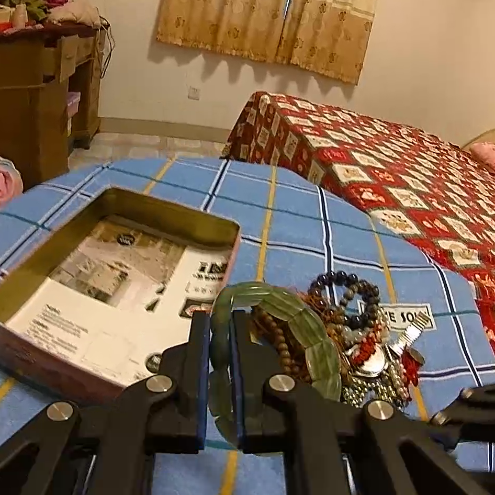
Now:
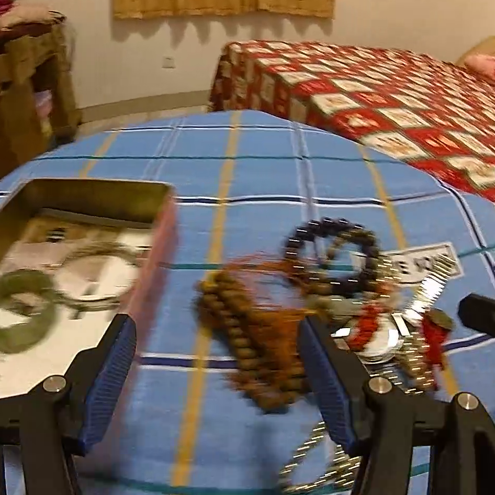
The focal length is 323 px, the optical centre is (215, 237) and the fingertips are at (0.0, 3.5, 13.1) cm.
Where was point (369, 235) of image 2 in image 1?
[374, 288]
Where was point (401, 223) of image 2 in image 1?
[394, 284]
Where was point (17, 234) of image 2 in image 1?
[89, 231]
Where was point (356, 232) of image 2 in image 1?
[362, 285]
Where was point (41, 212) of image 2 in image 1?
[109, 217]
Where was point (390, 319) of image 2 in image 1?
[381, 348]
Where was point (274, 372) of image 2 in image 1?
[305, 369]
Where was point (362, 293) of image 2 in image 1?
[364, 328]
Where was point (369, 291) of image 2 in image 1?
[369, 327]
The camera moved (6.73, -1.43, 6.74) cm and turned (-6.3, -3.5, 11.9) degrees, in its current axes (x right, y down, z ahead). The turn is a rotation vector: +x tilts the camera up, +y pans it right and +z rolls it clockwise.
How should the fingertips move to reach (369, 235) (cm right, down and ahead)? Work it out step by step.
In image 1: (374, 288)
Lens distortion: too large to triangulate
Estimated depth ≈ 23.5 cm
Right of the camera ≈ 12.2 cm
Down from the camera ≈ -0.2 cm
Offset = (right, down, depth) − fingertips = (12.2, -0.2, 23.5) − (0.0, 3.5, 13.1) = (12.2, -3.7, 10.4) cm
Between the fingers? no
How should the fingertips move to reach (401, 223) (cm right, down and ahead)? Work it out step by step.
In image 1: (394, 284)
Lens distortion: too large to triangulate
Estimated depth ≈ 25.7 cm
Right of the camera ≈ 16.8 cm
Down from the camera ≈ -1.3 cm
Offset = (right, down, depth) − fingertips = (16.8, -1.3, 25.7) − (0.0, 3.5, 13.1) = (16.8, -4.8, 12.6) cm
Between the fingers? no
